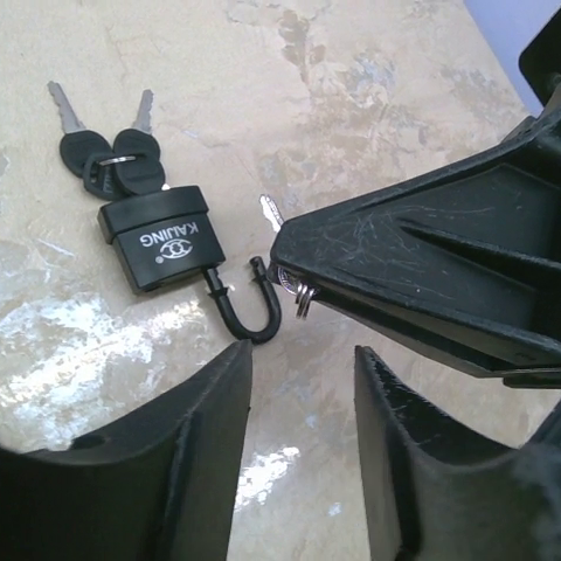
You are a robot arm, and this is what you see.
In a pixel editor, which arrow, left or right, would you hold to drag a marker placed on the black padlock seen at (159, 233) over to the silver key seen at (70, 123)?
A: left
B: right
A
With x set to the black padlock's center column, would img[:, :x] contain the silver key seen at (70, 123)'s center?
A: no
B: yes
B
